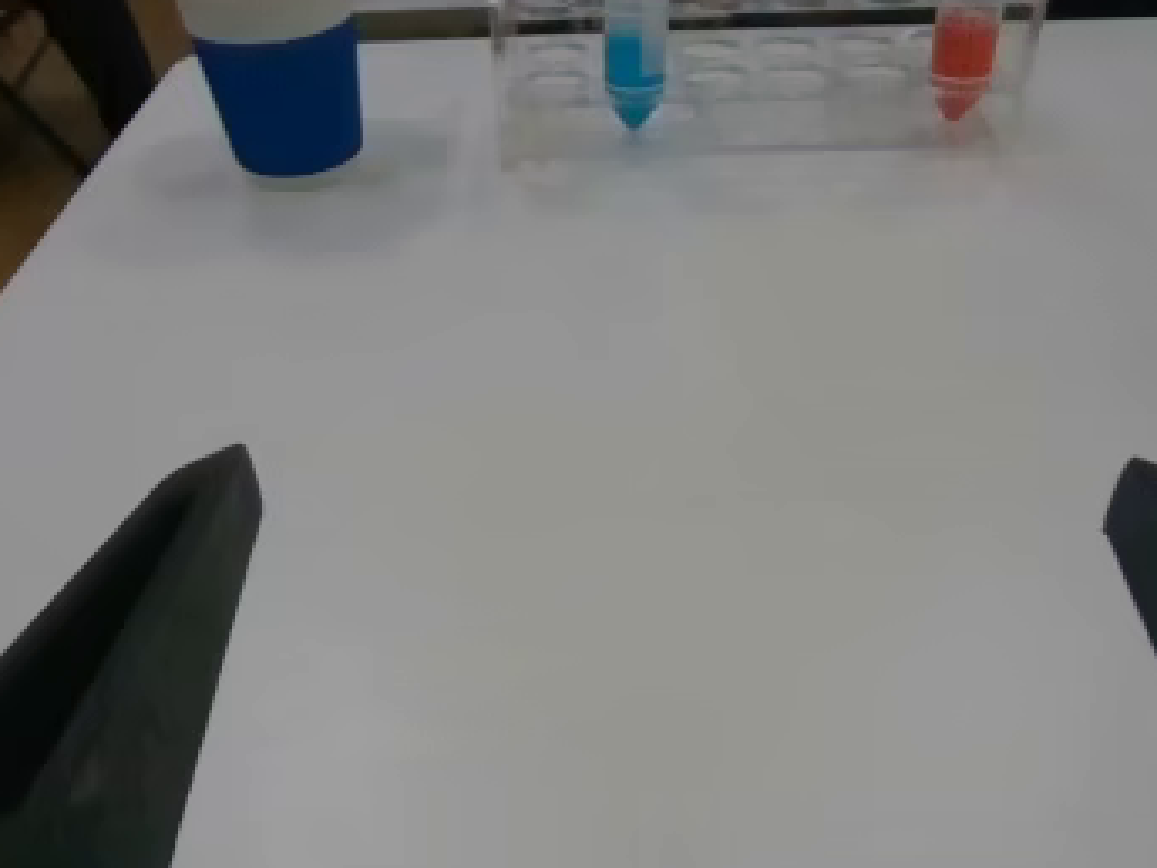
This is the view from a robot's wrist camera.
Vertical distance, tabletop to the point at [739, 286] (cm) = 0
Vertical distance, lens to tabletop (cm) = 23
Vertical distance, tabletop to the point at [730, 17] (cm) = 4
